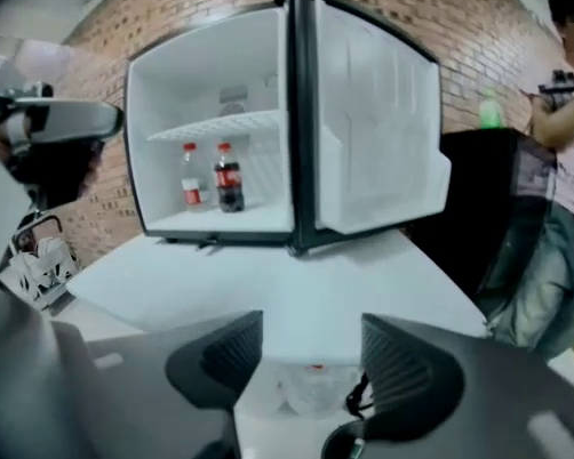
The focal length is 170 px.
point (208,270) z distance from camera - 12 in
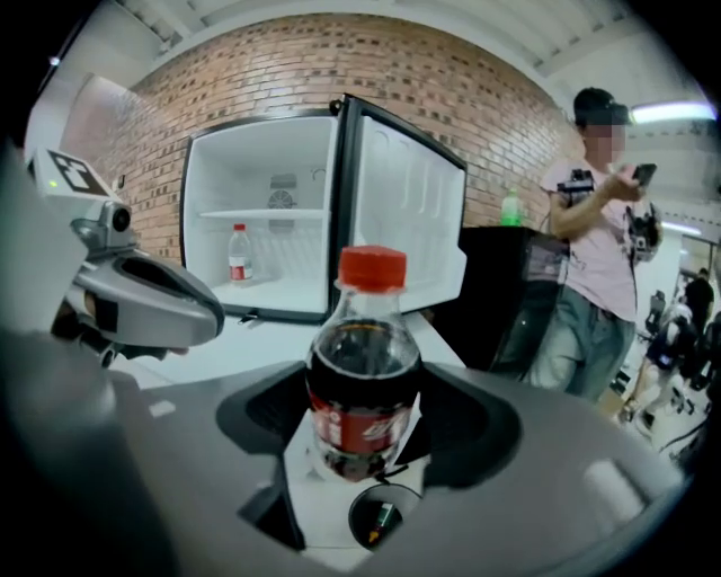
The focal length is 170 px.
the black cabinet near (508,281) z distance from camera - 16 in
